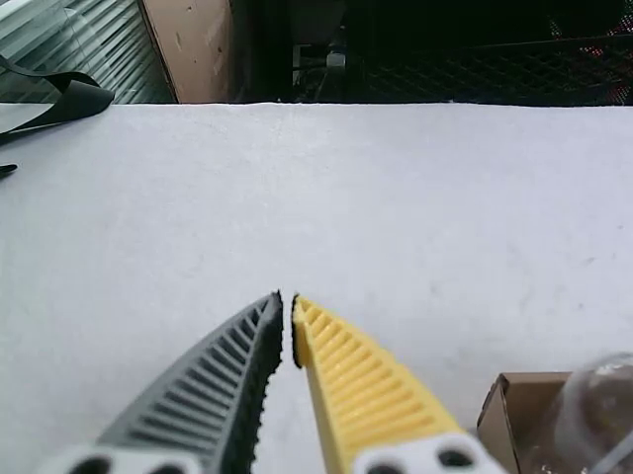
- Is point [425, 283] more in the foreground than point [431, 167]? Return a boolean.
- true
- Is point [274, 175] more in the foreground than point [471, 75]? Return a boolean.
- true
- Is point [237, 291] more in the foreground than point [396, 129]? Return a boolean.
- true
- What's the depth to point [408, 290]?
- 272 mm
